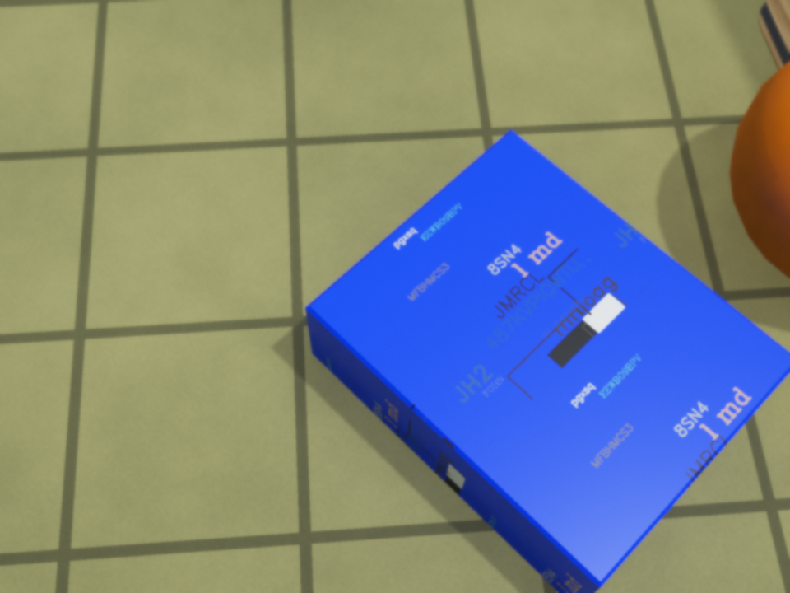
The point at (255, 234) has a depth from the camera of 10 inches.
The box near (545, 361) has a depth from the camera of 8 inches.
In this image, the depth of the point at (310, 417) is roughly 9 inches.
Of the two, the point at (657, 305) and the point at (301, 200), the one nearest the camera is the point at (657, 305).
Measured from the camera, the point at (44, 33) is 11 inches away.
